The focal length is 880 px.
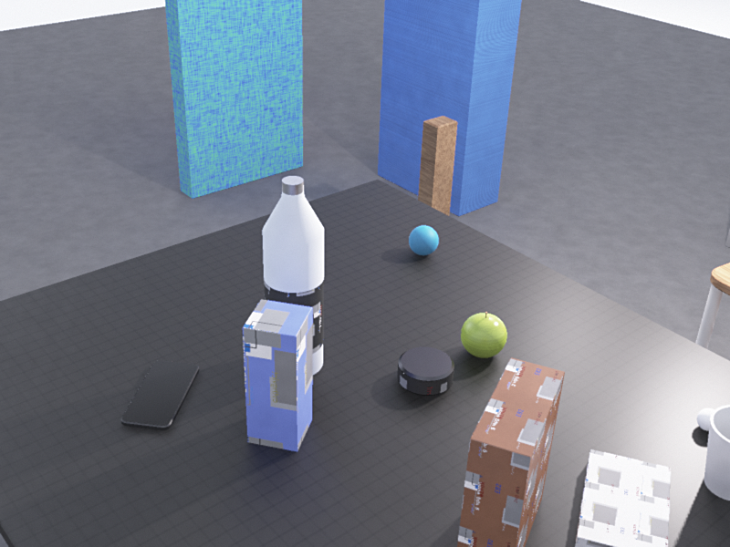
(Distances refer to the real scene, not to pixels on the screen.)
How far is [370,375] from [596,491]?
1.282 feet

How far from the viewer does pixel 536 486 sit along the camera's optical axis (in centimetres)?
102.7

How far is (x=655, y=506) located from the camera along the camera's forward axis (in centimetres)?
109.9

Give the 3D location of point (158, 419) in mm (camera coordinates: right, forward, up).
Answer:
(-290, 1237, -206)

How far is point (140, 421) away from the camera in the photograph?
1.233 metres

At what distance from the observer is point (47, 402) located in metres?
1.275

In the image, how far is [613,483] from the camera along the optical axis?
113.2cm

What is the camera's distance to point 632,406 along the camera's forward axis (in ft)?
4.297

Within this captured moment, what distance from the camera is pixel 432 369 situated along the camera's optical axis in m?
1.314

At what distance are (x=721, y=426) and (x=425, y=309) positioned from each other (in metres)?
0.529

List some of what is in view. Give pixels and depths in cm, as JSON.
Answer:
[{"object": "bottle", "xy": [296, 259], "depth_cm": 123.5}, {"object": "box", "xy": [278, 374], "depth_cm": 114.1}, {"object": "can", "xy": [425, 371], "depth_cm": 130.9}, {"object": "ball", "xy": [423, 240], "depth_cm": 164.9}]

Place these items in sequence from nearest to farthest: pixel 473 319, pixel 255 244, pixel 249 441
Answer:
pixel 249 441 → pixel 473 319 → pixel 255 244

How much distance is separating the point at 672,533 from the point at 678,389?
0.308 metres

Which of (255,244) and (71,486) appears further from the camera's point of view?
(255,244)

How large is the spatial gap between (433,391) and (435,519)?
0.244 m

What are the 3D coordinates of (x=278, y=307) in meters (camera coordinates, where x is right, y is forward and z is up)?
(-0.114, 1.160, -0.045)

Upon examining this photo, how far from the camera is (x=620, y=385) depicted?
1.353 meters

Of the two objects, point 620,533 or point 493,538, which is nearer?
point 493,538
